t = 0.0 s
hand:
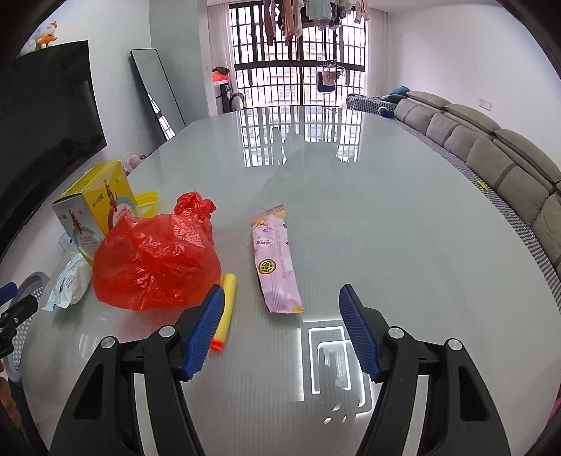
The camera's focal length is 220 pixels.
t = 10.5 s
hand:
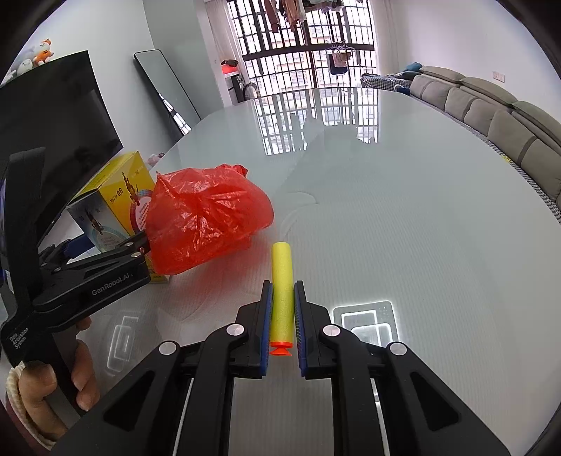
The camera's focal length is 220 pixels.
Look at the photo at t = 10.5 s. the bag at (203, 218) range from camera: 0.146 metres
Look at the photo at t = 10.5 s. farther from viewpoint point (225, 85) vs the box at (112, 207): point (225, 85)
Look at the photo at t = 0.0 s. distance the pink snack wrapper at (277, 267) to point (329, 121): 0.646 metres
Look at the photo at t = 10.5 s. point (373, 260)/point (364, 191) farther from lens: point (364, 191)
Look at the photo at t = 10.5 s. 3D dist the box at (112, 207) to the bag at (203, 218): 0.078 metres
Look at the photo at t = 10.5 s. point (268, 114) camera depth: 0.552 metres
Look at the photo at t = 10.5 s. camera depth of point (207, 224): 0.147 metres
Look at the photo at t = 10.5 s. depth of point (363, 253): 0.180 metres
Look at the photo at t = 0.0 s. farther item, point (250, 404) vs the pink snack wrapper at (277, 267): the pink snack wrapper at (277, 267)
